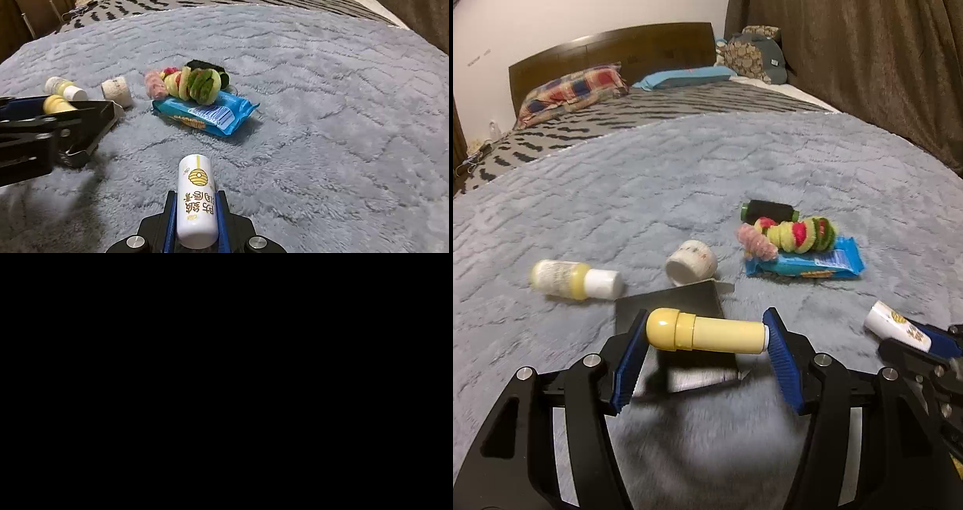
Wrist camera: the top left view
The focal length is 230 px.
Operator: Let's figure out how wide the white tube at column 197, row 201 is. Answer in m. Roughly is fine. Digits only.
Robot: 0.02
